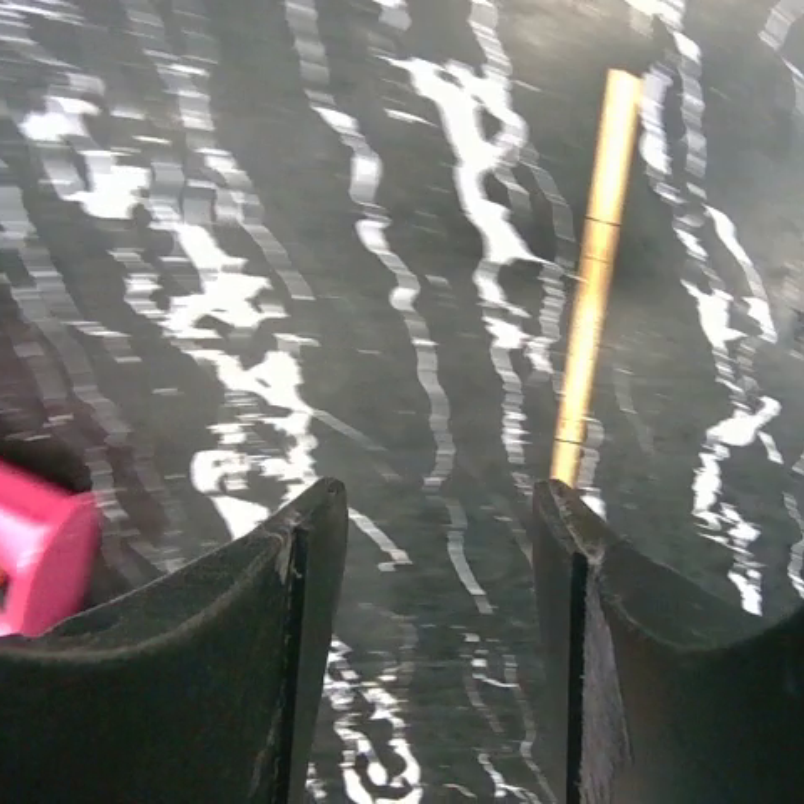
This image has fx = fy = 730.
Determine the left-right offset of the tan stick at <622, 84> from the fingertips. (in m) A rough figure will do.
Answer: Just about 0.05 m to the right.
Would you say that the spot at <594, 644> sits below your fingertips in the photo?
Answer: Yes.
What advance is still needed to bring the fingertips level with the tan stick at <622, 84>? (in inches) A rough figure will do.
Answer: The tan stick at <622, 84>: 4 in.
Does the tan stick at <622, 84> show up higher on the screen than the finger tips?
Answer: Yes.
